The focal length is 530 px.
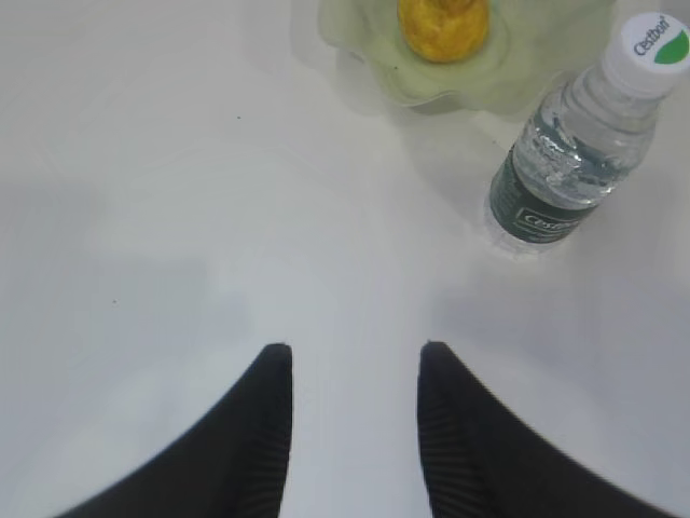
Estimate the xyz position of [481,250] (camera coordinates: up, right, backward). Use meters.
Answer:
(-0.006, 0.094, -0.369)

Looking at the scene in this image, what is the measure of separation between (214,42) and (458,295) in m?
0.282

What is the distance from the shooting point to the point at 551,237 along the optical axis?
333mm

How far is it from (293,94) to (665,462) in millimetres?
353

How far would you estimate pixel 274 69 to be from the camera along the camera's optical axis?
0.426 meters

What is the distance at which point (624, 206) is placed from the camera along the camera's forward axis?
38.1cm

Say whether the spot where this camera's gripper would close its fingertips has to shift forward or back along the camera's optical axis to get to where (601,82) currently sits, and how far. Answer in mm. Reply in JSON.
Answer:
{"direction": "forward", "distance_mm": 109}

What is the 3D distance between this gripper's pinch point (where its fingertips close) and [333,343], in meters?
0.229

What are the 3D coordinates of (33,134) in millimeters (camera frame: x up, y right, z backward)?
(81, -237, -407)

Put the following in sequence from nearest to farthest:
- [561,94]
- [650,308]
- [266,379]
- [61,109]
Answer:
[266,379], [561,94], [650,308], [61,109]

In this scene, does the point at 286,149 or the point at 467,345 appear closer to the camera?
the point at 467,345

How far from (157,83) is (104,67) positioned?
0.048 m

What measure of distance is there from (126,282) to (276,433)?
297mm

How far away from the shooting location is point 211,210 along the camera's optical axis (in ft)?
1.255

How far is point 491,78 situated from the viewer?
1.376 ft

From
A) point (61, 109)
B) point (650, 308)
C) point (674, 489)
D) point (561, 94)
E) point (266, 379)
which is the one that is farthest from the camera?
point (61, 109)

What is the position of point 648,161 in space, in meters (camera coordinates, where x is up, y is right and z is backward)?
(0.059, 0.223, -0.394)

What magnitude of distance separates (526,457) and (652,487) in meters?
0.308

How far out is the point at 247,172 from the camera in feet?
1.292

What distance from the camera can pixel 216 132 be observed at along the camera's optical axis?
40.6 centimetres

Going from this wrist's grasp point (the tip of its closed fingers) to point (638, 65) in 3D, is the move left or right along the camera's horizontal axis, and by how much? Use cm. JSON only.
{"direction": "right", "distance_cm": 11.3}

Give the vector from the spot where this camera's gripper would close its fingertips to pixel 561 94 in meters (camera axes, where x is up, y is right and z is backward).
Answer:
(0.103, 0.102, -0.137)

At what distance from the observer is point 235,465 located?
0.240 ft

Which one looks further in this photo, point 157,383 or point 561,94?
point 157,383

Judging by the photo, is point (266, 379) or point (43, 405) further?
point (43, 405)

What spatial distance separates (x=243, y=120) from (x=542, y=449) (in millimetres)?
370

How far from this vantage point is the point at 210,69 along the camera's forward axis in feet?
1.400
